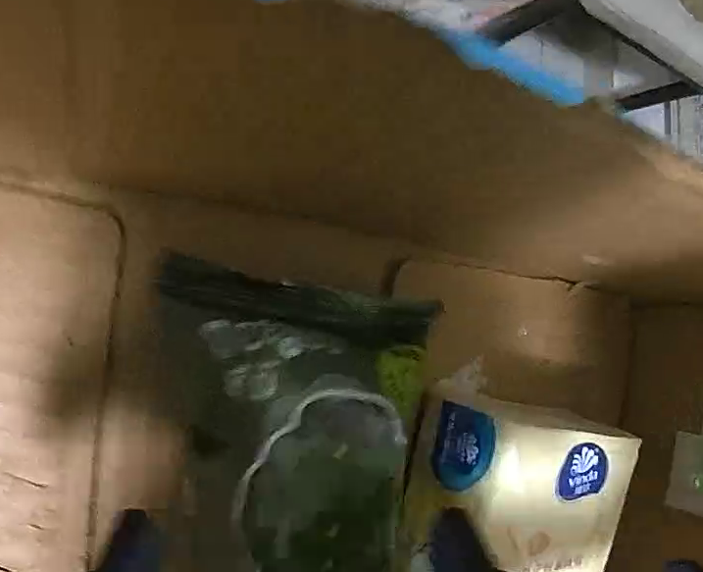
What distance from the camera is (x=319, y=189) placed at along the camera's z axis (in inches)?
5.36

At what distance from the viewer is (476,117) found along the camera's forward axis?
0.085 metres

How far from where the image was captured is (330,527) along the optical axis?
0.127 meters

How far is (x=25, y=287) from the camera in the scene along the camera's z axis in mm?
138

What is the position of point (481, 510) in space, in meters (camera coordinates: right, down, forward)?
(0.034, 0.056, 0.143)

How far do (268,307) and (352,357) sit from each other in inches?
0.91

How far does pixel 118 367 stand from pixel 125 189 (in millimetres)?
47

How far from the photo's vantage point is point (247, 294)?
139mm

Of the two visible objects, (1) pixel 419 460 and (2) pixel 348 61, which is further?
(1) pixel 419 460

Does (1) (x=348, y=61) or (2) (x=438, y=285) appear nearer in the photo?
(1) (x=348, y=61)

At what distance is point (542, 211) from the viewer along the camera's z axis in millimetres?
128

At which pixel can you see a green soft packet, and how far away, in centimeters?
[304,480], 12.7 centimeters

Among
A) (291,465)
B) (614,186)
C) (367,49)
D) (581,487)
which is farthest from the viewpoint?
(581,487)

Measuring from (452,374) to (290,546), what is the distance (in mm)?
86

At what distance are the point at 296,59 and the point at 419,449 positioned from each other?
12.4cm

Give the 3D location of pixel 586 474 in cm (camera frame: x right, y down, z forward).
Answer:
(6.6, 5.0, 15.2)

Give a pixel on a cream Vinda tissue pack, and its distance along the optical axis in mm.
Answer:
(521, 509), 144 mm

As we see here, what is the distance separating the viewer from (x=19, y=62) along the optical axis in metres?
0.072

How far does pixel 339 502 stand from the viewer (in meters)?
0.129
